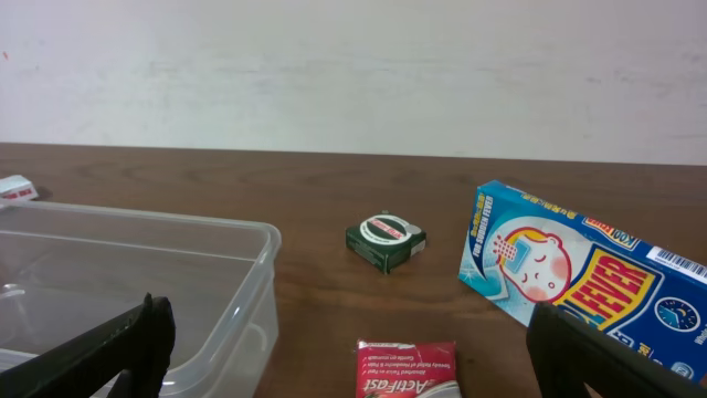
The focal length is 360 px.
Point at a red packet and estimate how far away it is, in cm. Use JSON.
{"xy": [405, 370], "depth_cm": 23.1}
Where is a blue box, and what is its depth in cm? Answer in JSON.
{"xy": [546, 254], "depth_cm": 27.1}
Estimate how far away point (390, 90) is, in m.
0.564
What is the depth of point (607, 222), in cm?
43.2
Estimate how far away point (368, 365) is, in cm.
23.5
